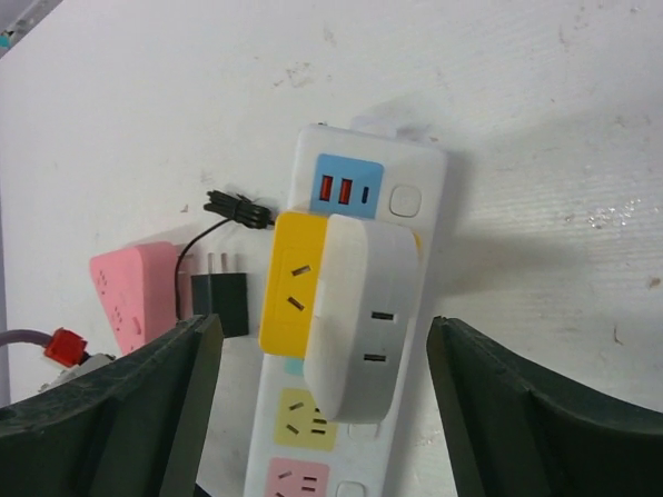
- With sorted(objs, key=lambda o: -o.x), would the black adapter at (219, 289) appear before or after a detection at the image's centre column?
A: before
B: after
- B: after
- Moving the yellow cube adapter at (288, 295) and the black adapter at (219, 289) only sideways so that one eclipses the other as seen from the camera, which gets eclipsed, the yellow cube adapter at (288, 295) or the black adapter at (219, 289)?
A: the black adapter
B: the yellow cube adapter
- A: the black adapter
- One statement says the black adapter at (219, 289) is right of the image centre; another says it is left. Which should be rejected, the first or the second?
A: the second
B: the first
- B: the first
